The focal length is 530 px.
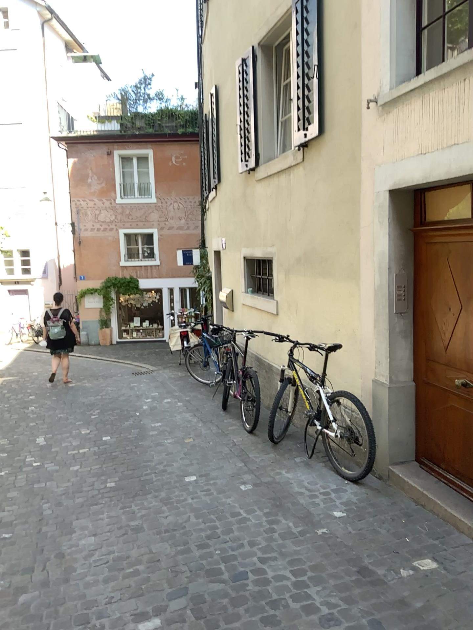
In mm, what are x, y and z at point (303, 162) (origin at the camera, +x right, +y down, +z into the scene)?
(619, -1426, 4965)

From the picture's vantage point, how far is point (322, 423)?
4.28 meters

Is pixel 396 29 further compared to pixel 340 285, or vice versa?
pixel 340 285

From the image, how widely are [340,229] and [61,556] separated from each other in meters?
3.08

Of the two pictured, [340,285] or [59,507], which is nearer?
[59,507]

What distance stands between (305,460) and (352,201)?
7.13 ft

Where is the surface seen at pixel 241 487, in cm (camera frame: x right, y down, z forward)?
(3, 131, 395)

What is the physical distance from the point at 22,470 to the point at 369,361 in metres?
3.12

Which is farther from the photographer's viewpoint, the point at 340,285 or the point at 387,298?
the point at 340,285

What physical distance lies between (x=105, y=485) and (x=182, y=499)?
0.75 m

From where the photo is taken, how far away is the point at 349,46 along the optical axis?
4.09 metres

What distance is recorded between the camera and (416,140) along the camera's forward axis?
320cm

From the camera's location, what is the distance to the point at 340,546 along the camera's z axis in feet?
9.77

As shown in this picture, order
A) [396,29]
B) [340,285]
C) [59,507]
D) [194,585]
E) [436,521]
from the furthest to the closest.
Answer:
[340,285] > [59,507] > [396,29] > [436,521] > [194,585]

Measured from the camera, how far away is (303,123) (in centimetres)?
480

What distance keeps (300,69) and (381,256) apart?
7.09 feet

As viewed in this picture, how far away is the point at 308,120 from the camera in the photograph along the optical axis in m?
4.69

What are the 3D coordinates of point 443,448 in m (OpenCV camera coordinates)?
(1.37, 0.90, 3.49)

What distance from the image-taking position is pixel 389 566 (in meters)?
2.74

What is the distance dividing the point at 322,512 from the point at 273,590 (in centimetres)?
92

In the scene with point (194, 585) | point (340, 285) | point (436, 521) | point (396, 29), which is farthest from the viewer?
point (340, 285)

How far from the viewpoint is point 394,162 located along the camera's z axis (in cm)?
342

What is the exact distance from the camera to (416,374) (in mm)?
3773
